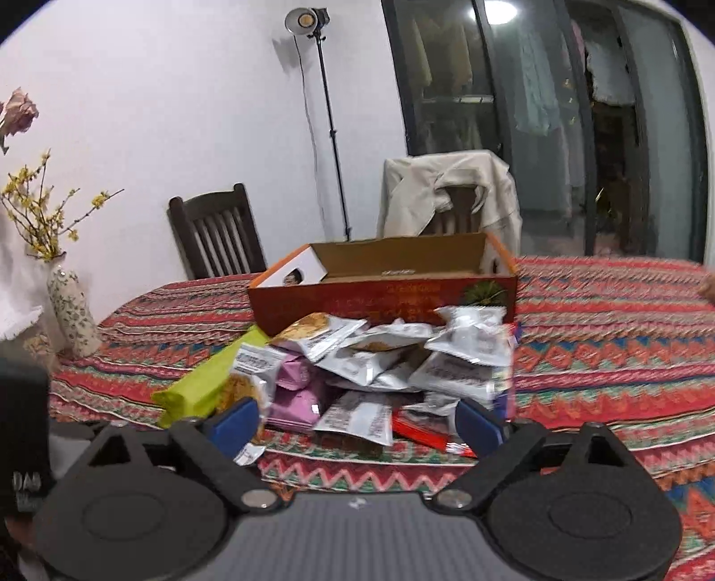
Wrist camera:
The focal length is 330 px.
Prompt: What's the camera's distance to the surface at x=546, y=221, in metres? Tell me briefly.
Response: Looks like 1.87 m.

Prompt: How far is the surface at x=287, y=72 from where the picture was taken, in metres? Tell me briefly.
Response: Maybe 1.37 m.

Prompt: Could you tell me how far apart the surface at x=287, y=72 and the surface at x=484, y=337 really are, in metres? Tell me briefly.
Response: Straight line: 1.83 m.

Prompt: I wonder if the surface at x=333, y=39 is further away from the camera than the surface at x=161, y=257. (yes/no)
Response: yes

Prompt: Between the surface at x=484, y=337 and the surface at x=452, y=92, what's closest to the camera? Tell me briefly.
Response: The surface at x=484, y=337.

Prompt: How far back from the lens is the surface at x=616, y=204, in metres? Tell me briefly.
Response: The depth is 2.52 m.

